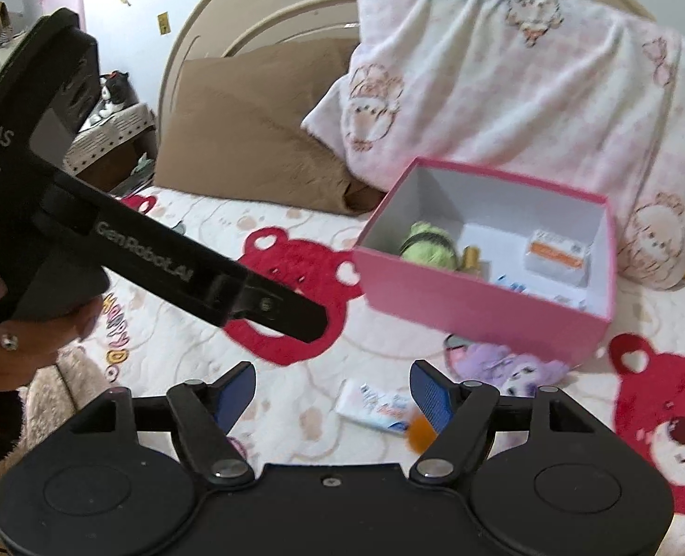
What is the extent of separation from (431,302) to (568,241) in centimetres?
23.3

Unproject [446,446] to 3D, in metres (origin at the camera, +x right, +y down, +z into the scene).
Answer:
(0.022, 0.034, 0.063)

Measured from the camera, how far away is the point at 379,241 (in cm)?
43.1

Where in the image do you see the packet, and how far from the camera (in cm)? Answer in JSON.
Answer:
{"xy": [373, 407], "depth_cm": 32.9}

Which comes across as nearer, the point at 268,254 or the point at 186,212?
the point at 268,254

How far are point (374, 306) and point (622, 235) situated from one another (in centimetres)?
36.7

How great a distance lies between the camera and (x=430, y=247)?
0.37 metres

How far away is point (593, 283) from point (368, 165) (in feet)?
1.21

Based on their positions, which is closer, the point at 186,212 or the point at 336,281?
the point at 336,281

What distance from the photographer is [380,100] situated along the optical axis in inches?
18.50

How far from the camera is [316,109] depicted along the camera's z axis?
1.735 ft

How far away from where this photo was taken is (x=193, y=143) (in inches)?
27.60

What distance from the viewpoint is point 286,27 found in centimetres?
61.3

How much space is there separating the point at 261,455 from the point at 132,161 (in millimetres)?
1457

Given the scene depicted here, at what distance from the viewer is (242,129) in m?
0.63

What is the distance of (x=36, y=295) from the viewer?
0.334 ft

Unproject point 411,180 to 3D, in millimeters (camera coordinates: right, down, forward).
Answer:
(99, -140, 478)

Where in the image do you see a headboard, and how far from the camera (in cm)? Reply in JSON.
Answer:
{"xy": [252, 17], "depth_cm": 62.7}

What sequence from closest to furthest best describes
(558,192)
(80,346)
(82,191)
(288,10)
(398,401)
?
(82,191), (398,401), (558,192), (80,346), (288,10)
